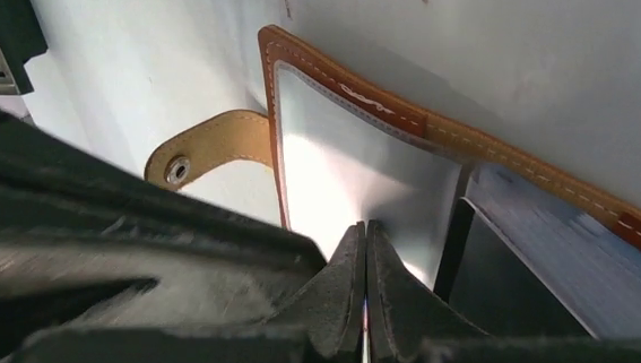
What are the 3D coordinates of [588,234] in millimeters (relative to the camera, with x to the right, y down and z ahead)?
(51, 10, 88)

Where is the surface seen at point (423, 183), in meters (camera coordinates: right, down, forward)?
(0.027, 0.001, 0.124)

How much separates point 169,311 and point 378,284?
0.050m

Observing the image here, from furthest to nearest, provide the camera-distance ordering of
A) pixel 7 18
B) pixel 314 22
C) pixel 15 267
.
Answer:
pixel 7 18, pixel 314 22, pixel 15 267

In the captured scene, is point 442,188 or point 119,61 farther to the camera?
point 119,61

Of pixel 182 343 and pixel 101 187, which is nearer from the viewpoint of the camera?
pixel 182 343

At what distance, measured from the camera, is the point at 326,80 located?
5.28 inches

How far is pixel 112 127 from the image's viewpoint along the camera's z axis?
332 mm

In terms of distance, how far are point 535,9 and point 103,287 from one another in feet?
0.337

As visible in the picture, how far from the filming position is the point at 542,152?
0.312 ft

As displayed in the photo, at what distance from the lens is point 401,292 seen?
0.092 meters

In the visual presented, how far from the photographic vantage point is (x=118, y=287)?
109 millimetres

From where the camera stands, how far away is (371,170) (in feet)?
0.456

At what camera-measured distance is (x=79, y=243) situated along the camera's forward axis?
0.324 ft

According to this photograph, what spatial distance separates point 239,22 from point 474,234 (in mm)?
102

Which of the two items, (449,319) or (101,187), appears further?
(101,187)

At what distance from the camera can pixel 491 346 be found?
0.032 meters

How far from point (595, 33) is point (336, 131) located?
0.258ft

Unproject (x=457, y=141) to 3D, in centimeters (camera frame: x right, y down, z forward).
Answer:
(3.1, -0.9, 10.8)

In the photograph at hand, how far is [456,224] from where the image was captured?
0.115 m

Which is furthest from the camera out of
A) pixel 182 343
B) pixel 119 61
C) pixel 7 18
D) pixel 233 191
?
pixel 7 18

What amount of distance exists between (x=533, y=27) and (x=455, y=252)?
5.6 cm

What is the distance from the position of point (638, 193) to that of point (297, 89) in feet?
0.315
